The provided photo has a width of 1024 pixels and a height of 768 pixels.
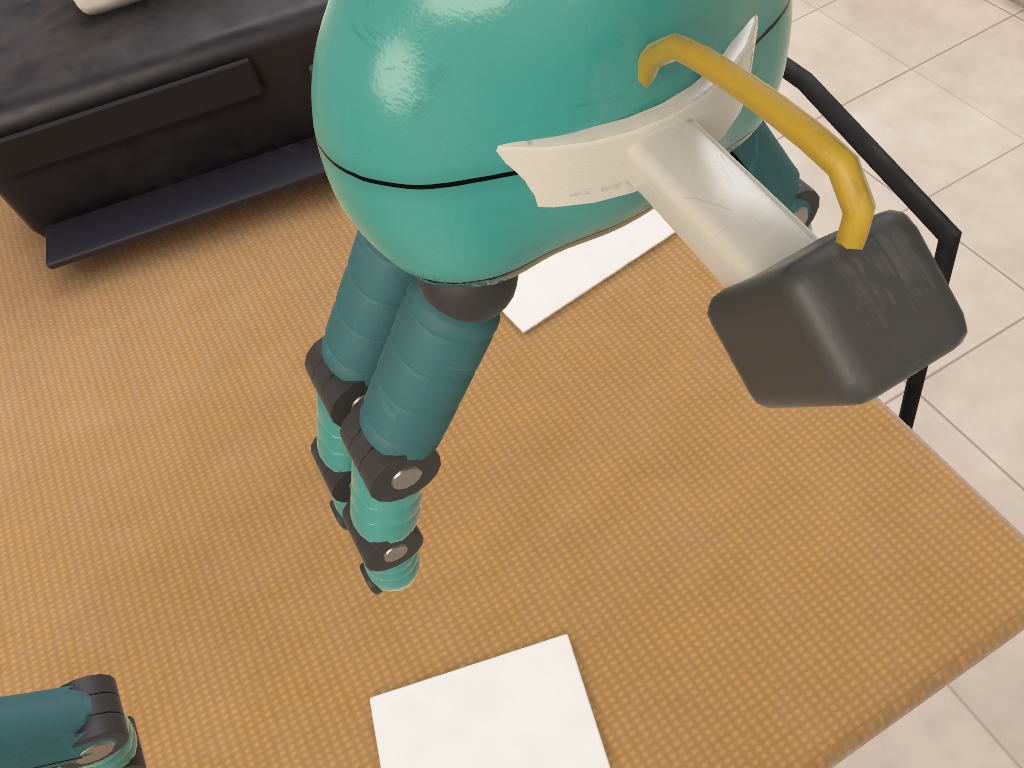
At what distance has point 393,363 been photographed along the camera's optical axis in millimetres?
154

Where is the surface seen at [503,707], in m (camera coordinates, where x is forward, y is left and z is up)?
(0.430, 0.005, -0.181)

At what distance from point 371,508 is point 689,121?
0.112 m

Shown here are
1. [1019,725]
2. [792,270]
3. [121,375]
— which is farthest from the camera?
[1019,725]

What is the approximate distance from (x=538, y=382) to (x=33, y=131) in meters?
0.439

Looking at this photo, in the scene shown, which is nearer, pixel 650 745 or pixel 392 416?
pixel 392 416

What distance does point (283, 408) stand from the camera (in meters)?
0.564

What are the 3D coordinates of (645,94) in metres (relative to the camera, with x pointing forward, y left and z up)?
(0.113, -0.020, 0.042)

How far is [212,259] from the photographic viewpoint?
2.159 feet

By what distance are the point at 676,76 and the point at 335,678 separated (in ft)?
1.391

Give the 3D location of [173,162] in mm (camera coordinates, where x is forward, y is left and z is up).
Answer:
(667, 293, 192)

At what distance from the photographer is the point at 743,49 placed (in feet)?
0.388

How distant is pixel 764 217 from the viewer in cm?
10.2

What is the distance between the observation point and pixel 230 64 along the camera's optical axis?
0.611 metres

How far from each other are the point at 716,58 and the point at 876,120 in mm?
1914

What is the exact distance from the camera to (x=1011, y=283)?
1.460 meters

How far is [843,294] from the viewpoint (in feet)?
0.276

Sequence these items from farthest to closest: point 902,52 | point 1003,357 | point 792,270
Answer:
point 902,52, point 1003,357, point 792,270

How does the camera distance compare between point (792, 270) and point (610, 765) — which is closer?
point (792, 270)

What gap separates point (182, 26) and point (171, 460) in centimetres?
35.0

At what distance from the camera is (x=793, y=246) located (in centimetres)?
9.9

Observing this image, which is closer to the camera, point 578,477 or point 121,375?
point 578,477

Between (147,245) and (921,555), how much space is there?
2.110ft
